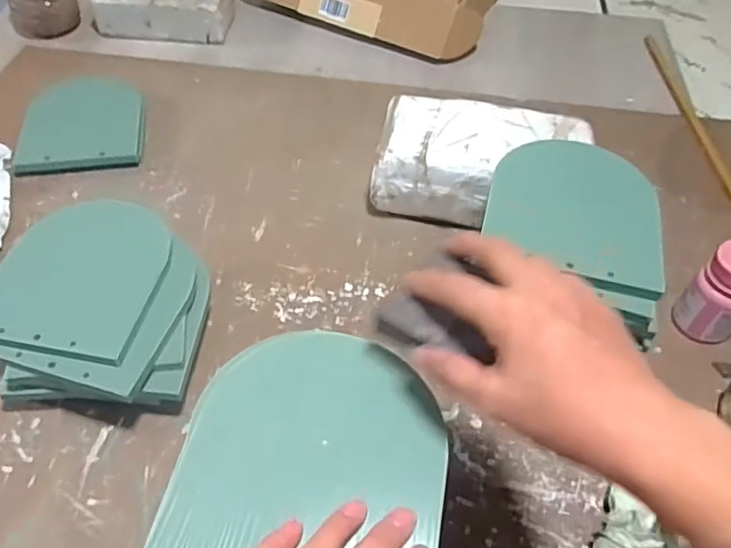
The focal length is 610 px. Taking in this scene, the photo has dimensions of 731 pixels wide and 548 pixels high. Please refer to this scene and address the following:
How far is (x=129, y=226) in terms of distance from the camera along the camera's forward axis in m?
0.584

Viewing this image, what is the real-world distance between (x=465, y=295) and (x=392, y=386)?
8.8 cm

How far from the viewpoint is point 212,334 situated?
616 mm

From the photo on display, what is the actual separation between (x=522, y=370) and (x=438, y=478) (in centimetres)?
9.0

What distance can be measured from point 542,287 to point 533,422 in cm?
6.8

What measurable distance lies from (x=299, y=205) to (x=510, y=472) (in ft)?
1.293

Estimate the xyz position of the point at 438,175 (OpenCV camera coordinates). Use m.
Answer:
(0.080, -0.108, 0.671)

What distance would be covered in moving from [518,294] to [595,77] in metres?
0.798

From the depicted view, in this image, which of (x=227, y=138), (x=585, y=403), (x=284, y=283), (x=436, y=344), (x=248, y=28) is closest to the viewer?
(x=585, y=403)

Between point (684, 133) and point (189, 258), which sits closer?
point (189, 258)

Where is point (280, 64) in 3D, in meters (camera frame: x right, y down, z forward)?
(-0.136, -0.333, 0.965)

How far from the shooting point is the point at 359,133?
0.839 metres

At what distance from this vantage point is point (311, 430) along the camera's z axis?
356 millimetres

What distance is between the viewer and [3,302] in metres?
0.525

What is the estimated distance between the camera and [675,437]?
0.265 meters

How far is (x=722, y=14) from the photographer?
1.154 meters

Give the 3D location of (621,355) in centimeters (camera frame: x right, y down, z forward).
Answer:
(12.1, 3.8, 29.1)

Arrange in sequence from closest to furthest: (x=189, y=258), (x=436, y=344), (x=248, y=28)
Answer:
(x=436, y=344)
(x=189, y=258)
(x=248, y=28)

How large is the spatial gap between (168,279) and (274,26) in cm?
61.8

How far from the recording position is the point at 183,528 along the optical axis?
0.314m

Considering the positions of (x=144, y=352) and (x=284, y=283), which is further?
(x=284, y=283)

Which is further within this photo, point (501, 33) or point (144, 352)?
point (501, 33)

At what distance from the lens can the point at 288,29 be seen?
1.012m
